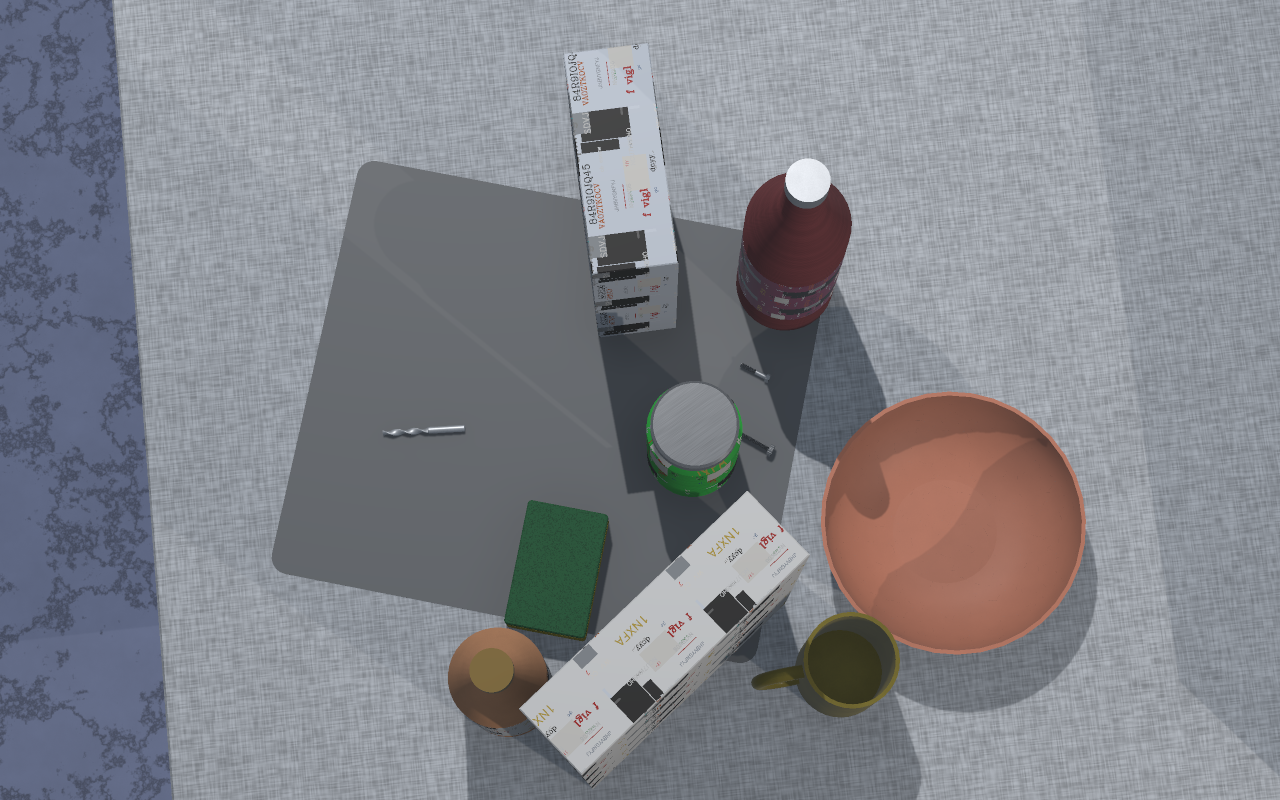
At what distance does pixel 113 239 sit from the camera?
2672mm

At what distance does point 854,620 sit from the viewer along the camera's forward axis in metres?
1.830

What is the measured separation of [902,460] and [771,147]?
27.0 cm

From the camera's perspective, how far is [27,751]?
2.575 m

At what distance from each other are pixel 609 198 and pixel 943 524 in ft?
1.266

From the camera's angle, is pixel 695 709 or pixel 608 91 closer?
pixel 608 91

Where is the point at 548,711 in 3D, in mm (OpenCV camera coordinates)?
(-58, 197, 1593)

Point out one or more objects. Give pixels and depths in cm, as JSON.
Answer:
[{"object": "box", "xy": [668, 640], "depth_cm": 160.0}, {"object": "bowl", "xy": [953, 522], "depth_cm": 192.4}]

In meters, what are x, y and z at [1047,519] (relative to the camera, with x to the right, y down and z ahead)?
(0.309, 0.091, 1.907)

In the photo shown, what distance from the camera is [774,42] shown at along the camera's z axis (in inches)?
78.67

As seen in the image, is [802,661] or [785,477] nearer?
[802,661]

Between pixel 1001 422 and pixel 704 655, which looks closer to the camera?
pixel 704 655

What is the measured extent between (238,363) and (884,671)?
55.1cm

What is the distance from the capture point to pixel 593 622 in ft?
6.284

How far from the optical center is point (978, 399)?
6.189 feet

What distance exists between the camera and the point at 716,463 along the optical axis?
1808 millimetres

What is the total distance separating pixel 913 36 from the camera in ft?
6.557

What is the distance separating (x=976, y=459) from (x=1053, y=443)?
2.82 inches
